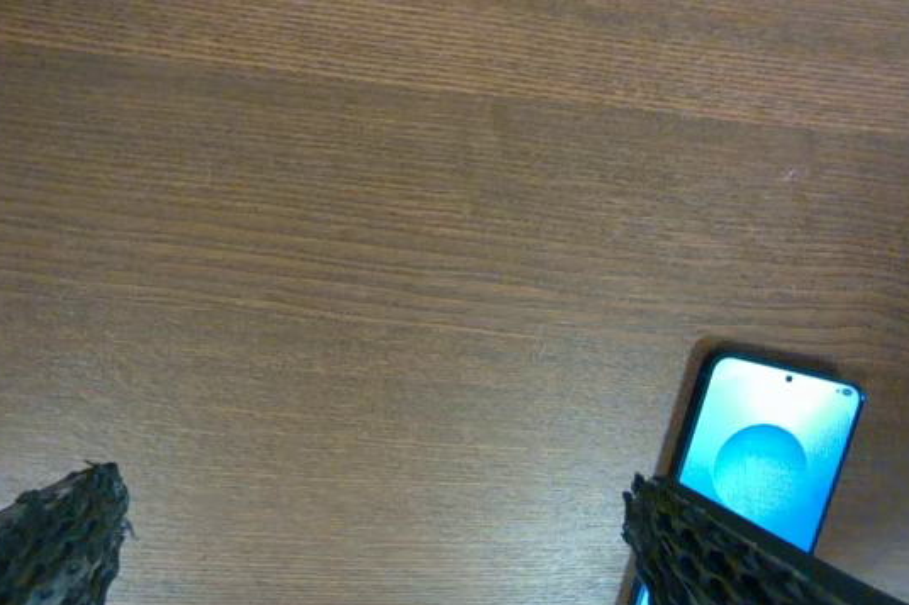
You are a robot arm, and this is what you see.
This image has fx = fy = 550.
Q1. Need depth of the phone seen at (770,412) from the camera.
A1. I'd estimate 10.1 in.

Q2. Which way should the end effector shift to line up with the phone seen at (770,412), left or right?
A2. Hmm, right.

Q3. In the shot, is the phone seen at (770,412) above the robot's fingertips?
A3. Yes.

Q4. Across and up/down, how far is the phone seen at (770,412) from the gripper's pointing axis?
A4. Move 7.1 in right and 3.4 in down.

